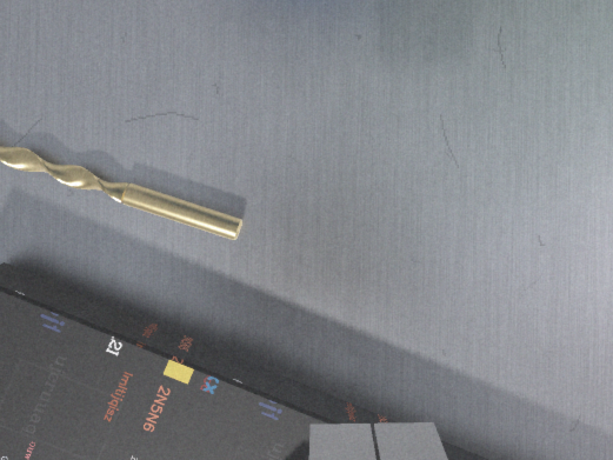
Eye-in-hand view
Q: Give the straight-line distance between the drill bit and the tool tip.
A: 10.3cm.
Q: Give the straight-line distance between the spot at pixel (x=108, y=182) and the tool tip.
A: 11.0cm.
